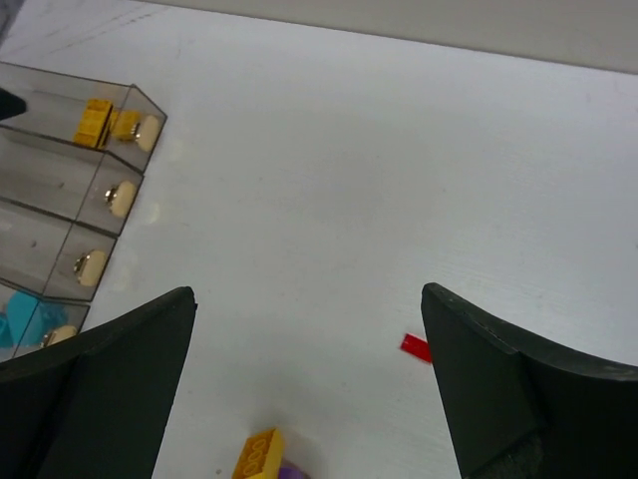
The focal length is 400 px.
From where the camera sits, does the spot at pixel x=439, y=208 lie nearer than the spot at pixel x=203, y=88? yes
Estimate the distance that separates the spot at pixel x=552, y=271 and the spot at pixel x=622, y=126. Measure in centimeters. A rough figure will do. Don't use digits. sixteen centimetres
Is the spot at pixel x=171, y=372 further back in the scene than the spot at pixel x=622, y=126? no
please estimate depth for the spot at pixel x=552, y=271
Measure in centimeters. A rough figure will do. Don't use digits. thirty-six centimetres
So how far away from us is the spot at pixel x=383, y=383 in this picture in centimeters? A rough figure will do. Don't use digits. thirty-six centimetres
